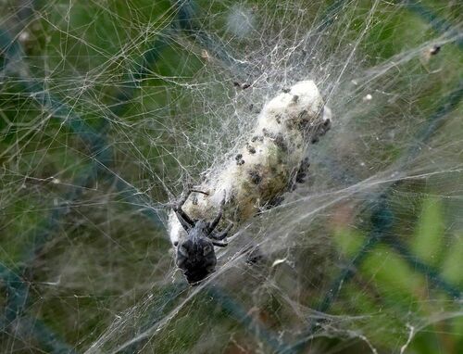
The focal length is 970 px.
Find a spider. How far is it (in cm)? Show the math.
Location: (198, 242)
Edges: (197, 282), (199, 191)
Apparent size = sqrt((199 - 197)^2 + (282 - 191)^2) = 91 px
Actual size: about 2.2 cm
Depth = focal length * actual size / apparent size = 970 * 2.2 / 91 = 23.5 cm
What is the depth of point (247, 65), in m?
0.264
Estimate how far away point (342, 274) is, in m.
0.283
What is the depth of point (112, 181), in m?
0.290
